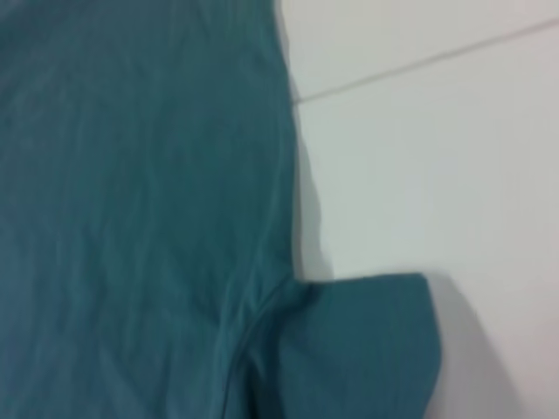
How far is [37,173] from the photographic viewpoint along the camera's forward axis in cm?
38.4

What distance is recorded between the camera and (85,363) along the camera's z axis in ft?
0.945

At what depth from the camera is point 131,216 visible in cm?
33.4

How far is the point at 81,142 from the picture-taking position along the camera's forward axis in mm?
386

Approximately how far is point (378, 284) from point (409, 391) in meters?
0.053

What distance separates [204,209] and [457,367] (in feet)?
0.539

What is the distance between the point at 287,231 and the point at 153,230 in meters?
0.089

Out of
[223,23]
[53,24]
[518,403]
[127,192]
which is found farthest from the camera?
[53,24]

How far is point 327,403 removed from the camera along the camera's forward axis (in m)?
0.243

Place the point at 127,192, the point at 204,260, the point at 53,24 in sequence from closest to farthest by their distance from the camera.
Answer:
the point at 204,260, the point at 127,192, the point at 53,24

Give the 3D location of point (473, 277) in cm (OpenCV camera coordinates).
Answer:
(8.9, 3.1, 25.3)

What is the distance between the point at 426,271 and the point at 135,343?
15.7 centimetres

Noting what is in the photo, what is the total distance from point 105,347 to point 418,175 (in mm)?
194

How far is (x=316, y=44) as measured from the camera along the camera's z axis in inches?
14.39

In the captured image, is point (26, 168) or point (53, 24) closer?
point (26, 168)

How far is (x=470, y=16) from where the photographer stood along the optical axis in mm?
333

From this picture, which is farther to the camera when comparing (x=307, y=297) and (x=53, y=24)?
(x=53, y=24)

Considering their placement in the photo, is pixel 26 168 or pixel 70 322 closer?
pixel 70 322

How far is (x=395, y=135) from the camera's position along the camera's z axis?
307 millimetres

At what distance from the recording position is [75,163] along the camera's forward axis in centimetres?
37.7

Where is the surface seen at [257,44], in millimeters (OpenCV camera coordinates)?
(-20, -119, 380)

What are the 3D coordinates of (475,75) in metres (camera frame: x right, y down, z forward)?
(0.110, -0.079, 0.309)

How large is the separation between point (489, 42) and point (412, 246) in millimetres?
140
